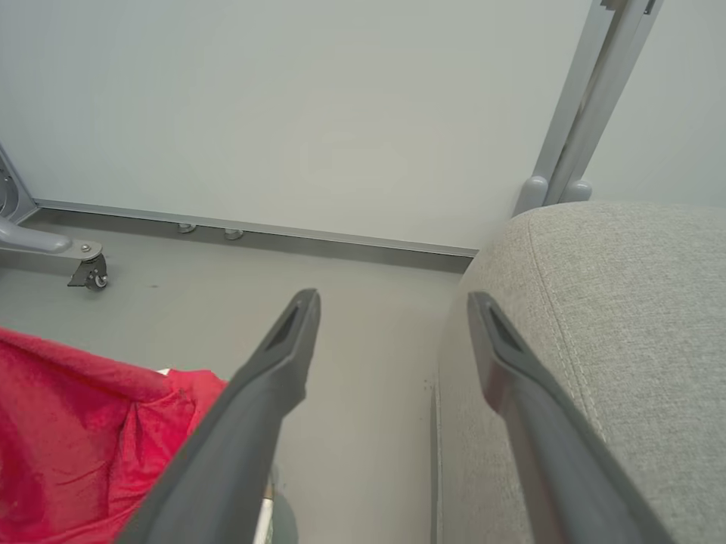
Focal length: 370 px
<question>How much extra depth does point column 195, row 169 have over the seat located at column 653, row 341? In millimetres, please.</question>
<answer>It's 506 mm farther away.</answer>
